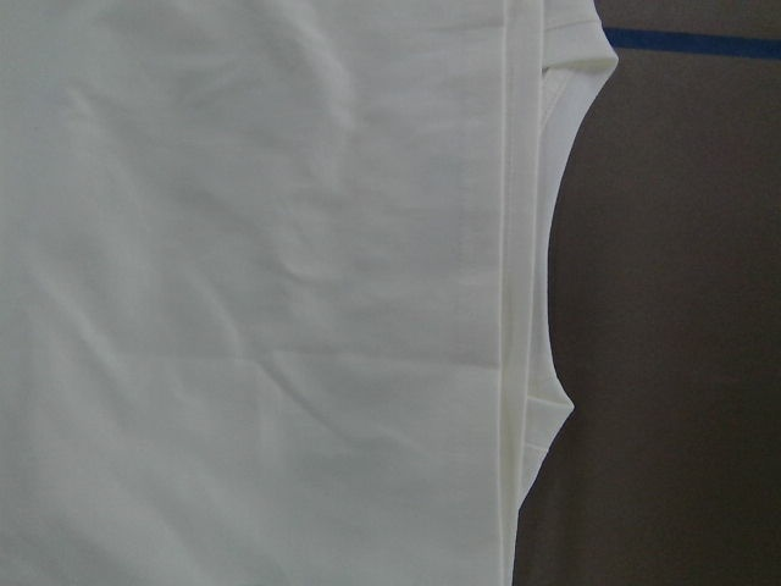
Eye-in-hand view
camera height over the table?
The camera is 26.9 centimetres above the table.
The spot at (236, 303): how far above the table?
The spot at (236, 303) is 0.0 centimetres above the table.
